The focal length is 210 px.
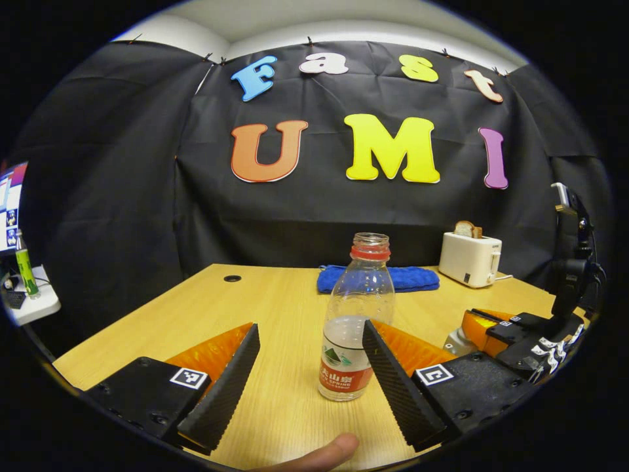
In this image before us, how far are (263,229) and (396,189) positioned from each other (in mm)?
480

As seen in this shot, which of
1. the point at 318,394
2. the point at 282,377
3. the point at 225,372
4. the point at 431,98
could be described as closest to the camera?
the point at 225,372

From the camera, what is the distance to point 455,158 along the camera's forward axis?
58.0cm

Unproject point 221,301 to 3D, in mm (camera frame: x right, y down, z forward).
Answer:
(-211, 169, 415)

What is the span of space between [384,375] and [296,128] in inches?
31.24

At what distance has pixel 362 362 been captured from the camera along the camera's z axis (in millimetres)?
145

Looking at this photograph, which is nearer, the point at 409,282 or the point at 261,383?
the point at 261,383

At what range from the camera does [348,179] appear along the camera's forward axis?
0.666 m

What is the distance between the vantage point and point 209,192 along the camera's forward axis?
69.7 cm

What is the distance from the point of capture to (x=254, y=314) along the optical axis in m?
0.374

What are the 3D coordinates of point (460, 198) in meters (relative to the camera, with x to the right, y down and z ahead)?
(0.525, -0.155, 0.600)

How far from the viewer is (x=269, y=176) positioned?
0.687 m

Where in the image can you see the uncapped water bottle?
[352, 328]

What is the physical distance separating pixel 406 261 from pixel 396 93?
769 millimetres

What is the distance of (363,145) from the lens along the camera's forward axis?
25.31 inches

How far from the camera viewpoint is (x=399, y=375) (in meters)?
0.069

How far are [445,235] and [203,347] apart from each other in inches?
28.26

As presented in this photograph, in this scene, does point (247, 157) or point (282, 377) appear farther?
point (247, 157)

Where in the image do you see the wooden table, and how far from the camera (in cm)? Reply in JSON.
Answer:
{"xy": [282, 309], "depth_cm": 40.8}
